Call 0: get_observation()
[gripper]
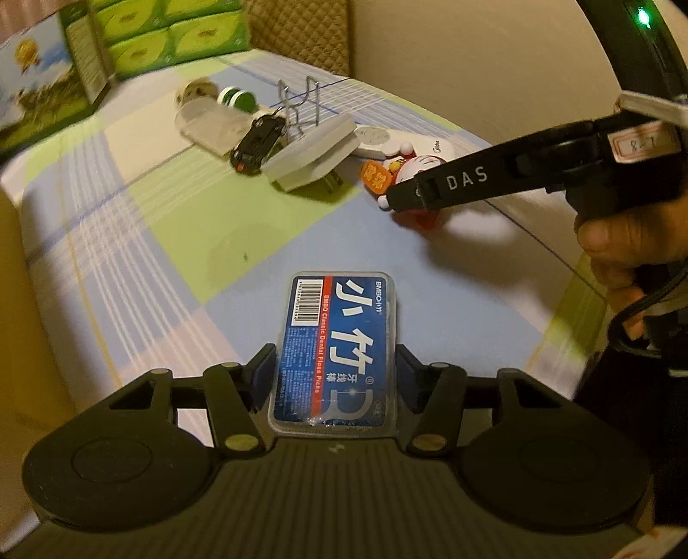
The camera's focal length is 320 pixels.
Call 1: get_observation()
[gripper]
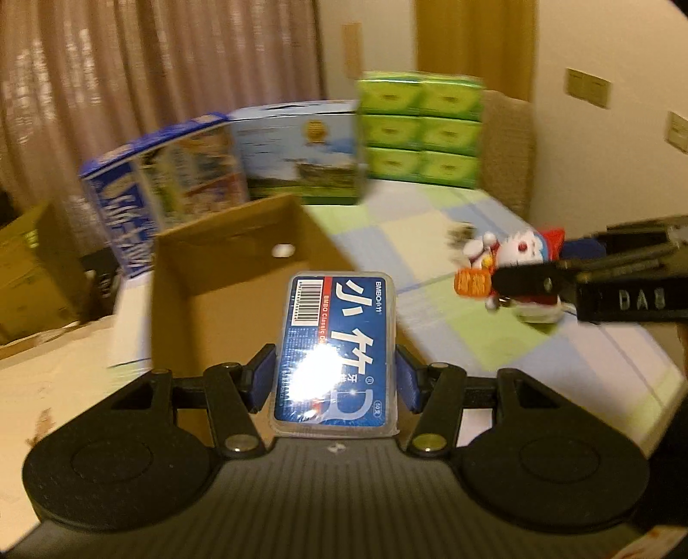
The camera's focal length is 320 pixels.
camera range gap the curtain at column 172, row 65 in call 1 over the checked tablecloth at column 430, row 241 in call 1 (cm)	50.9
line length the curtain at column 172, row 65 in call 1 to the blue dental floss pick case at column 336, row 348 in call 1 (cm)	150.8
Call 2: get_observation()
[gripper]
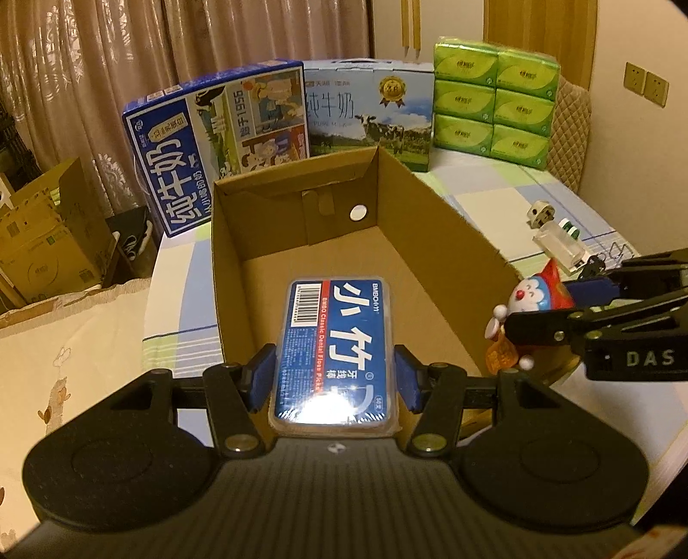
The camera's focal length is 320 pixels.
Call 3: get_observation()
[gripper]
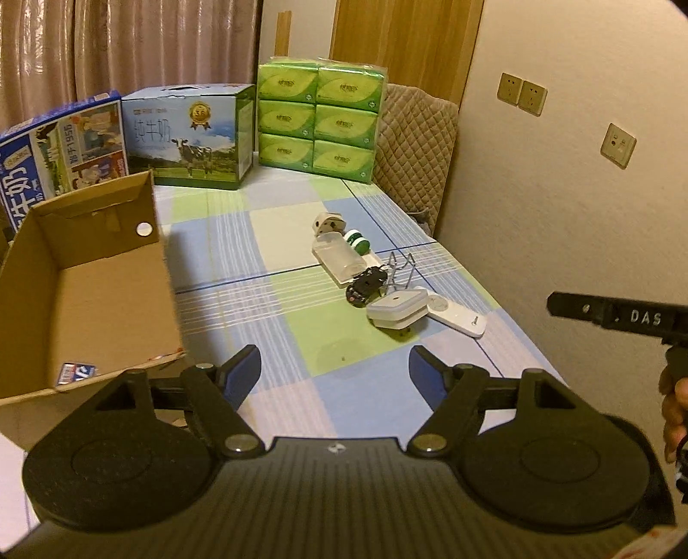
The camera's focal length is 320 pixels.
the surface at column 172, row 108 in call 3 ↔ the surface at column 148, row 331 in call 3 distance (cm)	41.9
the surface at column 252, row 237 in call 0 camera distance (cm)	22.0
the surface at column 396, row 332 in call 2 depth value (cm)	33.9
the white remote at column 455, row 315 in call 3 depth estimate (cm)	41.3
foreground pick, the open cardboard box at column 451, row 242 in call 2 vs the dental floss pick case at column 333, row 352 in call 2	dental floss pick case
